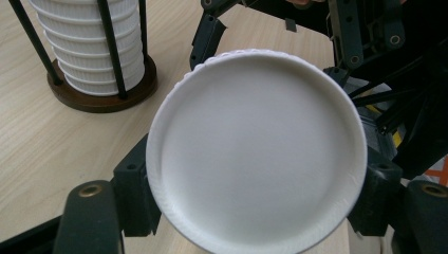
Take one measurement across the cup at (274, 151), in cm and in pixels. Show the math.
Real size: about 6.6 cm
Endpoints: (146, 151), (367, 151)
Apparent size = 367 - 146 = 221 px
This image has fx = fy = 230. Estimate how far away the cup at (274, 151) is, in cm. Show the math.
Distance = focal length * real size / apparent size = 230 * 6.6 / 221 = 6.9 cm
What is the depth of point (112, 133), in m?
0.217
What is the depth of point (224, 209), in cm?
7.4
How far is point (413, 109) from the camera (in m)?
1.147
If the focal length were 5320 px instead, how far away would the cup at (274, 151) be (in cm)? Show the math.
Distance = focal length * real size / apparent size = 5320 * 6.6 / 221 = 158.9 cm
